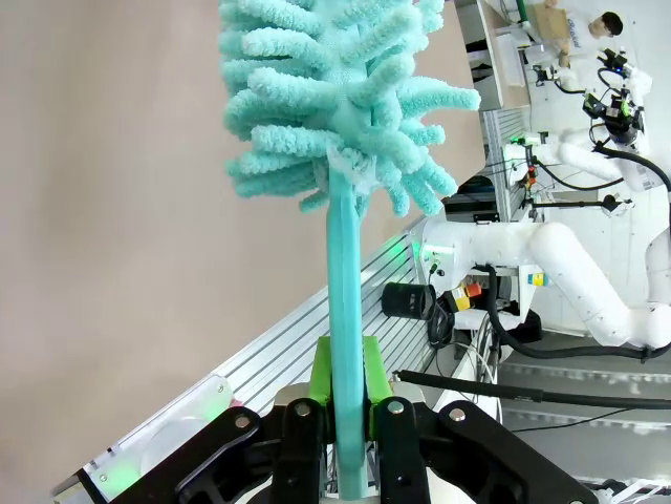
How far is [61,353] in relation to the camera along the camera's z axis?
0.722ft

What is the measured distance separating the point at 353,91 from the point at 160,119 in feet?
0.816

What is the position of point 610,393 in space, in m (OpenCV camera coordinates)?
(2.571, 1.192, 2.868)

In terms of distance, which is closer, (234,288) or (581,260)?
(234,288)

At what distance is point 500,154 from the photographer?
1.822 meters

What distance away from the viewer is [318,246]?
0.452 meters

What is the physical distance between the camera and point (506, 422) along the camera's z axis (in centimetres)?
317.5

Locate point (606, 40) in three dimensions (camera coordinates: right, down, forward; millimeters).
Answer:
(2314, -2004, 2304)

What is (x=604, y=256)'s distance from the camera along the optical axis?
10.452ft

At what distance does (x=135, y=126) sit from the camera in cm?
26.3

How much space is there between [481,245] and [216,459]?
3.006 feet

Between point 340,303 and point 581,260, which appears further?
point 581,260

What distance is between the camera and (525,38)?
1.882m

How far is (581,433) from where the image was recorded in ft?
8.662

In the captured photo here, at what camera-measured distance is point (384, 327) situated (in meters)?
0.882

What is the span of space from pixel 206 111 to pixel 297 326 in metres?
0.410

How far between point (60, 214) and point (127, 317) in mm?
97

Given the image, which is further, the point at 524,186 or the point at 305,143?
the point at 524,186

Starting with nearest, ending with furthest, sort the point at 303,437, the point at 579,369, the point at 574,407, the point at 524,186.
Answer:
the point at 303,437 → the point at 524,186 → the point at 574,407 → the point at 579,369

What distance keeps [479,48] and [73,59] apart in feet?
6.614

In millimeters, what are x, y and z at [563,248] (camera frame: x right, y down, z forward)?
(491, -46, 746)

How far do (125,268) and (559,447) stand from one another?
3.461 m

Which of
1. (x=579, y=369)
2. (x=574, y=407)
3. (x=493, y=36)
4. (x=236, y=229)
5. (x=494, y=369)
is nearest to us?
(x=236, y=229)
